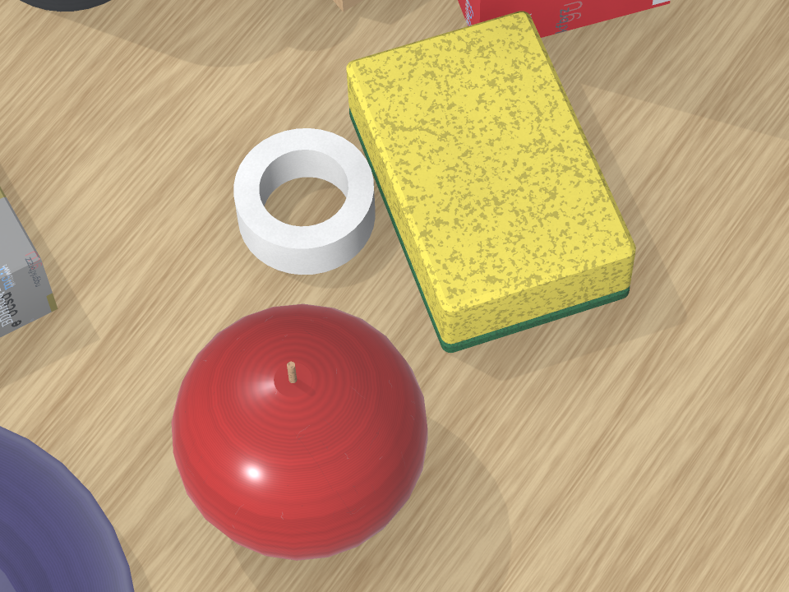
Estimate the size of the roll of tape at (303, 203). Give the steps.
True span ~ 5.4 cm
Edge pixels: (300, 128), (307, 273)
Span in pixels = sqrt((307 - 300)**2 + (273 - 128)**2) = 145 px
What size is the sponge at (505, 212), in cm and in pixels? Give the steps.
True span ~ 11.2 cm
Edge pixels: (435, 36), (548, 321)
Span in pixels = sqrt((548 - 435)**2 + (321 - 36)**2) = 307 px
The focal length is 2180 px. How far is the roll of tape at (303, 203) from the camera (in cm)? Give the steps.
Depth = focal length * true span / span in pixels = 2180 * 5.4 / 145 = 81.2 cm
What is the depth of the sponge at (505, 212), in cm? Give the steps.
Depth = focal length * true span / span in pixels = 2180 * 11.2 / 307 = 79.5 cm
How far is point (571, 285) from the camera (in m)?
0.755
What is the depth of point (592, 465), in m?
0.748
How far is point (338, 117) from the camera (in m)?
0.817
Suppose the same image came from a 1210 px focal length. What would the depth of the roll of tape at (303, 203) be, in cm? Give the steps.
Depth = focal length * true span / span in pixels = 1210 * 5.4 / 145 = 45.1 cm
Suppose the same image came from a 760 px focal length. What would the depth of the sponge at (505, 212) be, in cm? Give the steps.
Depth = focal length * true span / span in pixels = 760 * 11.2 / 307 = 27.7 cm
